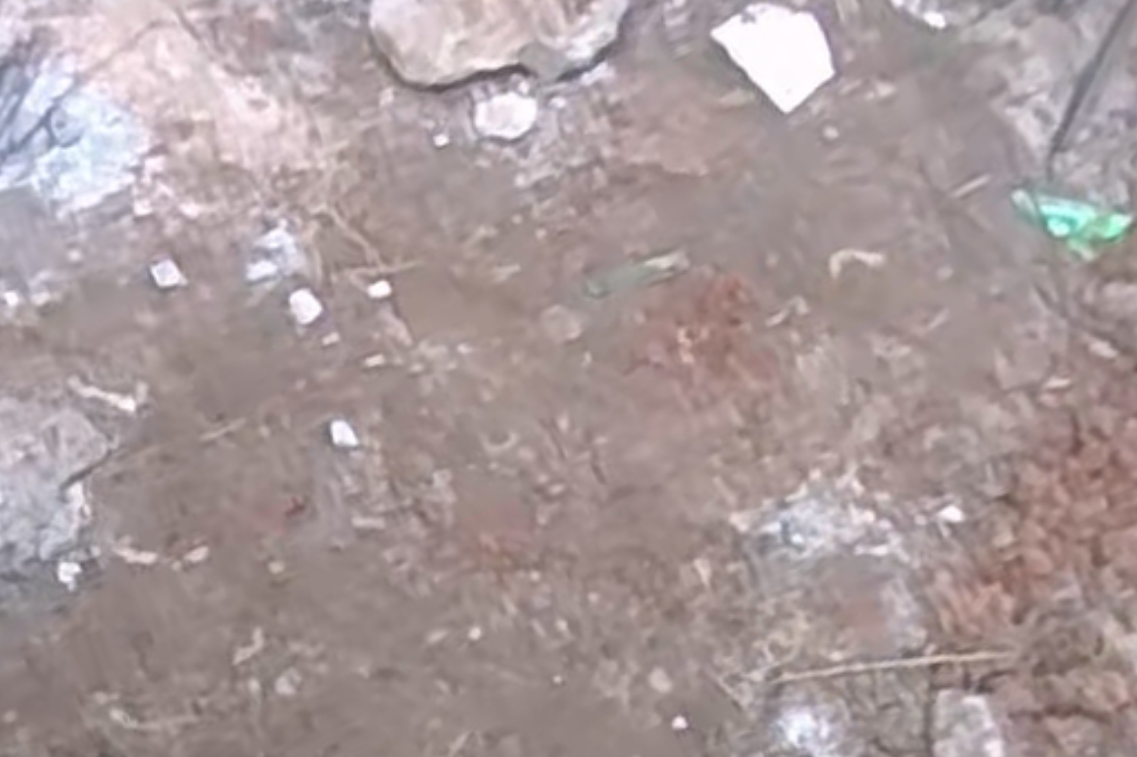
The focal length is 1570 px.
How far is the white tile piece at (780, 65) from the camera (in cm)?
90.4
